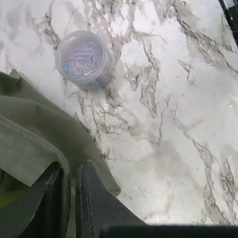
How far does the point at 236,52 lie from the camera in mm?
376

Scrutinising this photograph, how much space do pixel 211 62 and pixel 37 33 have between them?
227 millimetres

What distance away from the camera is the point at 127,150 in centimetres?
38.4

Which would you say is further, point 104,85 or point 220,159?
point 104,85

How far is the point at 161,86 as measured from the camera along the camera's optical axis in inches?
15.17

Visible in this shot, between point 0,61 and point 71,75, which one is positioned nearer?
point 71,75

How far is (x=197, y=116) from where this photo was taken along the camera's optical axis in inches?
14.75

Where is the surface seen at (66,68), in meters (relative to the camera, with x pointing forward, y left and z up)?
(0.359, 0.061, 0.058)

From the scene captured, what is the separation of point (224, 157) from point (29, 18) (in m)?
0.309

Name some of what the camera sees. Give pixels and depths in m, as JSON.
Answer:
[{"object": "small round lavender jar", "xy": [83, 58], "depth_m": 0.354}]

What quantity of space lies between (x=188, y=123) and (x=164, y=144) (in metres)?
0.037

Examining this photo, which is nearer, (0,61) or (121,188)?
(121,188)

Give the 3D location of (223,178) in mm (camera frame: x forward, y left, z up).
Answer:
(362, -116, -67)

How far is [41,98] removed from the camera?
40.6cm

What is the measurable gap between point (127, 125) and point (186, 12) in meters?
0.153

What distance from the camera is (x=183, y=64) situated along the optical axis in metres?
0.384

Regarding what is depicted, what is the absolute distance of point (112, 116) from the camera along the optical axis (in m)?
0.392

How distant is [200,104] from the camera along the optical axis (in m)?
0.376
